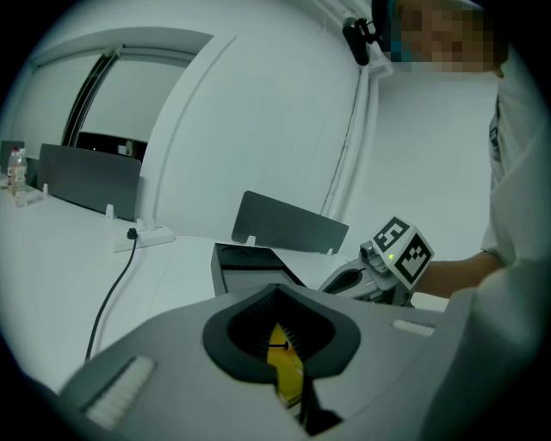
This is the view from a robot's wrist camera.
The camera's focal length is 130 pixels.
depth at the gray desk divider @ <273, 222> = 62.5 centimetres
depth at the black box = 30.0 centimetres
